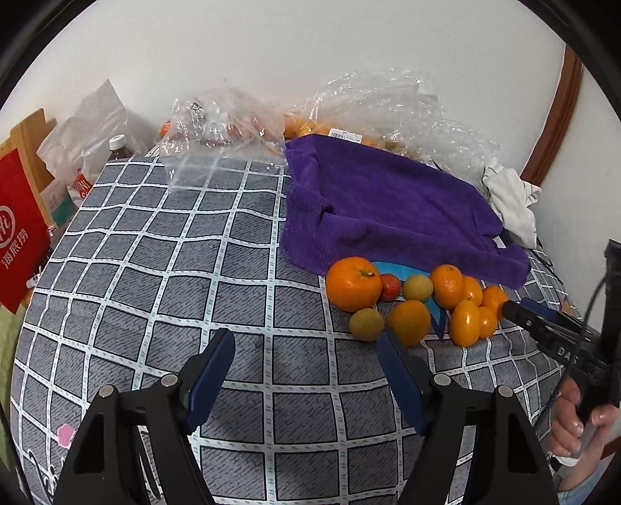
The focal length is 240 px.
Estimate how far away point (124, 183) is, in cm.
21.4
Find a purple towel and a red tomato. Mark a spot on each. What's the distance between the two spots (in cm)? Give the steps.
Purple towel: at (388, 210), depth ≈ 27.5 cm
Red tomato: at (390, 286), depth ≈ 18.3 cm
Gap in the image plane ≈ 9.3 cm
Depth gap = 27.5 − 18.3 = 9.2 cm
Total distance = √(gap in the image plane² + depth gap²) = √(9.3² + 9.2²) = 13.1 cm
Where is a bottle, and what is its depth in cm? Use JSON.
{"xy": [118, 146], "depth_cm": 25.5}
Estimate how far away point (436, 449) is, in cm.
4.0
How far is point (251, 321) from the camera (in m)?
0.156
